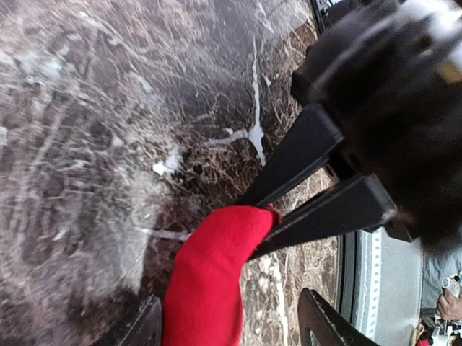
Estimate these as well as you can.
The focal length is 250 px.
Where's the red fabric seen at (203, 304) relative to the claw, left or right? Left.
